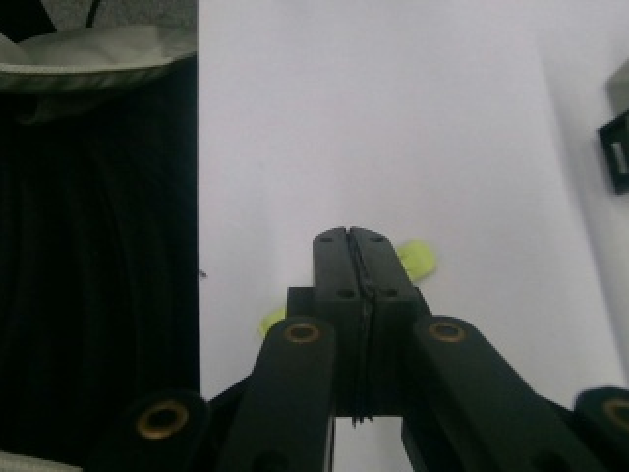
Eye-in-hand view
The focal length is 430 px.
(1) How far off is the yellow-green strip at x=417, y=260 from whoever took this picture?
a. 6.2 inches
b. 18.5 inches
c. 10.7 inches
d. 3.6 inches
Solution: a
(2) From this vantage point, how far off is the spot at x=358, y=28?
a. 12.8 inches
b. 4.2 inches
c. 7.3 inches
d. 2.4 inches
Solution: c
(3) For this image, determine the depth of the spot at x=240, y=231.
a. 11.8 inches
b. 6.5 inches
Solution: b
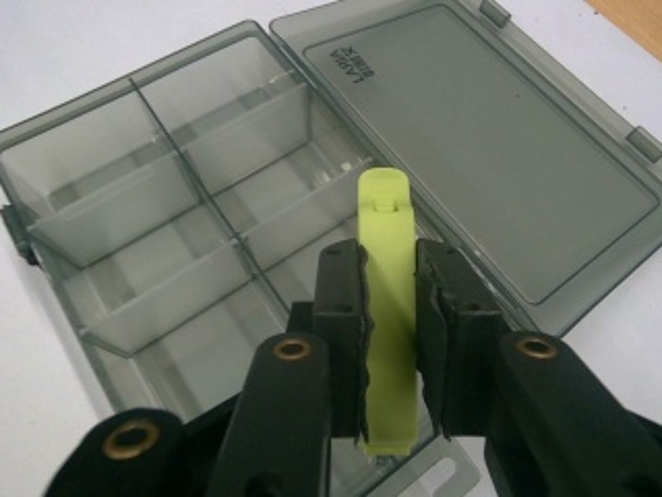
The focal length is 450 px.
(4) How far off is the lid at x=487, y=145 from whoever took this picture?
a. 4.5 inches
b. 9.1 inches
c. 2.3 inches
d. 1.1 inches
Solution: b
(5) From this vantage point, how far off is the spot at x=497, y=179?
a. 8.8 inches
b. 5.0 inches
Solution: a
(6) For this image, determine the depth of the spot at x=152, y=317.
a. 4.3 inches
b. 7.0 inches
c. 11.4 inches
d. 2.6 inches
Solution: b
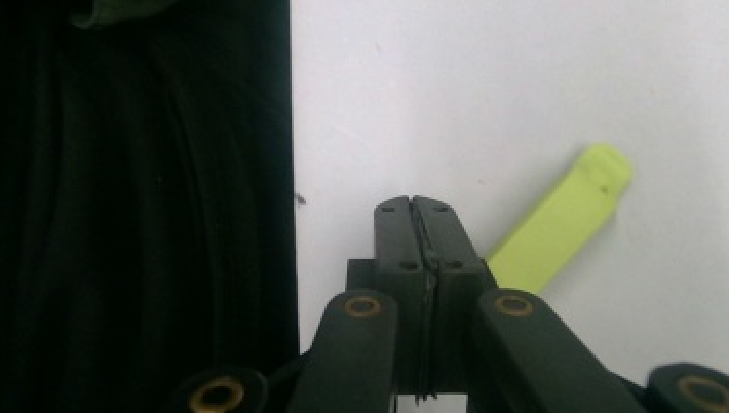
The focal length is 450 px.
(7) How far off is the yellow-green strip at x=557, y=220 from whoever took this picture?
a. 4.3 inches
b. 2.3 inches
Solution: a
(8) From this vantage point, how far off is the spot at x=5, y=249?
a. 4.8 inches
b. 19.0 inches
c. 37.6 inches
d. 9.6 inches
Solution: a
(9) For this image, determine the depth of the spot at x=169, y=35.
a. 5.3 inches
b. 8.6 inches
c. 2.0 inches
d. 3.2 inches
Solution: b
